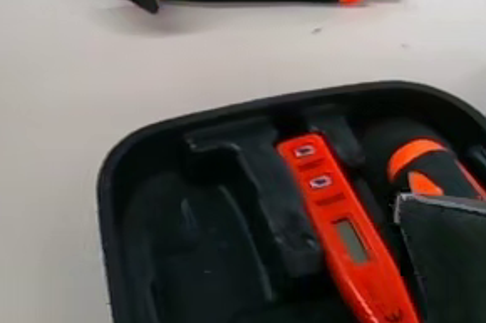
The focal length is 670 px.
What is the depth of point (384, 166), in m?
0.231
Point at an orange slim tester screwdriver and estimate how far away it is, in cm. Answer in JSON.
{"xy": [351, 270], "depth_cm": 19.9}
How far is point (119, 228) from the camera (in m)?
0.210
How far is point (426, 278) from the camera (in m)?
0.095
